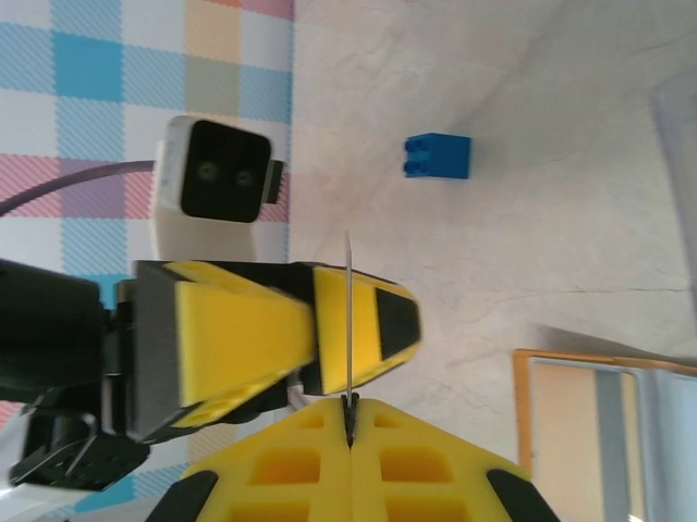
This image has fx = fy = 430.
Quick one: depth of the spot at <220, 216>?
The depth is 7.7 in.
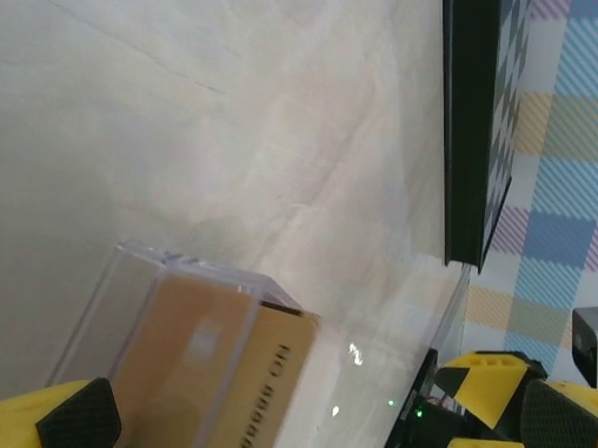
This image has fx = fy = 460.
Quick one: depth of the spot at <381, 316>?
The depth is 15.2 in.
